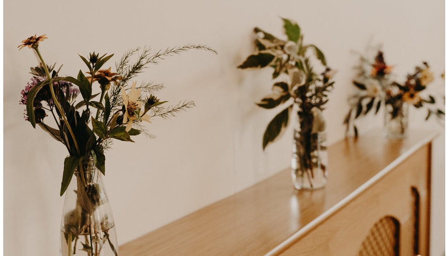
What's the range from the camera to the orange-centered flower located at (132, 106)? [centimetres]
I'd estimate 74 cm.
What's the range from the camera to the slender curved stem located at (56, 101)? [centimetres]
I'd estimate 74 cm.
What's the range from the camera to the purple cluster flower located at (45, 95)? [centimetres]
I'd estimate 76 cm.
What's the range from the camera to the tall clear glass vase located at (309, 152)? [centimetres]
I'd estimate 121 cm.
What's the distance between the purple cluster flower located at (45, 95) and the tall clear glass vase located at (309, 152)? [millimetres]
Around 600 mm, point to point.
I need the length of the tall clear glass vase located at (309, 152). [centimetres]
Best guess, 15 cm.
